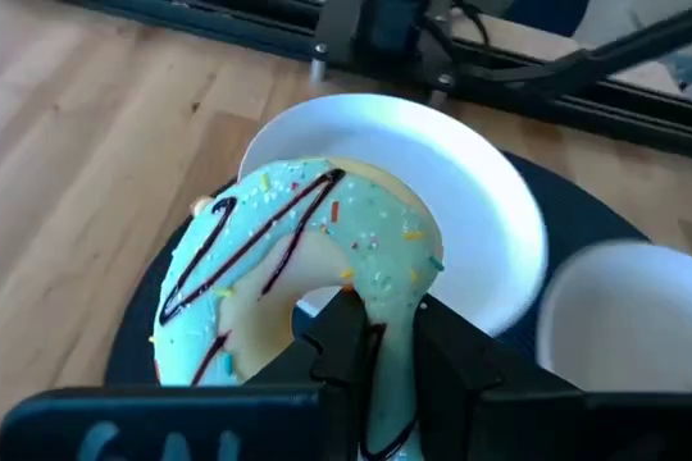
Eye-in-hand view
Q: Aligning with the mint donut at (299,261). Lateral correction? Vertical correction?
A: Left by 23 millimeters / up by 16 millimeters
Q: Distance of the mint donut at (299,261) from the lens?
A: 97 millimeters
